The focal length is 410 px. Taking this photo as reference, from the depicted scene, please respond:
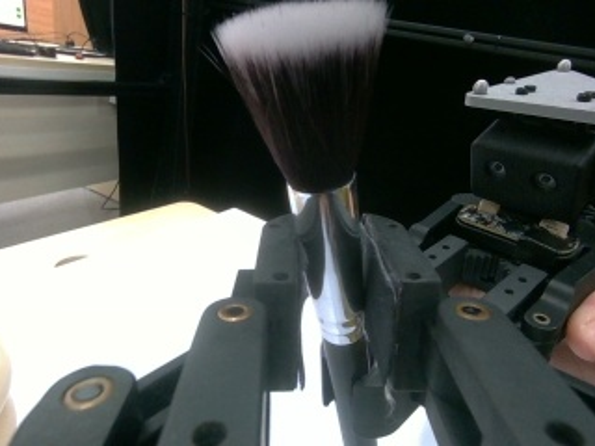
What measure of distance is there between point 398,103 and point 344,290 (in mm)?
1077

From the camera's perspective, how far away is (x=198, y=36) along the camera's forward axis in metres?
1.308

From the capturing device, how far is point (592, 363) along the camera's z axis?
0.482ft

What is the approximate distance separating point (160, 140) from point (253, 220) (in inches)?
37.77

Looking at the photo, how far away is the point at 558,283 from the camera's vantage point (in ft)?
0.466

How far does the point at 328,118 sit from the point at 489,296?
0.103m

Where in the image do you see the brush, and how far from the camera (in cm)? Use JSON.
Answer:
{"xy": [320, 121], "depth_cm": 7.6}

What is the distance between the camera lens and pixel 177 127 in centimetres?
140.1

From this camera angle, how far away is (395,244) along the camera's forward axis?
88 millimetres

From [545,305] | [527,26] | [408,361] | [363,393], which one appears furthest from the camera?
[527,26]

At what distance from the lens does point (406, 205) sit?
1.129 metres

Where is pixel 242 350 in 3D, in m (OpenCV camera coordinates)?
(-0.008, 0.019, 0.061)

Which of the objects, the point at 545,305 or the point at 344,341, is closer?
the point at 344,341

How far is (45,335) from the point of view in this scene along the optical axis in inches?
12.68

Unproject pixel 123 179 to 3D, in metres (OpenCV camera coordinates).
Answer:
(-0.598, -0.150, 1.378)

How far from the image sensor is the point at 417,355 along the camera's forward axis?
7.7 cm

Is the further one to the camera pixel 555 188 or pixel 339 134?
pixel 555 188

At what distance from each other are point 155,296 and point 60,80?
0.909 m
